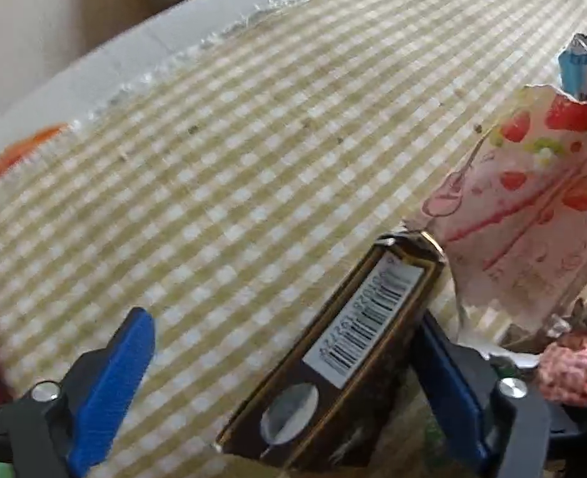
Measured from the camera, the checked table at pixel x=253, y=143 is 0.15 metres away.
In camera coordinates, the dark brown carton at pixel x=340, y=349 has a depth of 0.09 metres.
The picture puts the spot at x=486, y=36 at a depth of 0.19 metres.
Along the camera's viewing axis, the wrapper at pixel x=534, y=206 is 0.10 metres out.
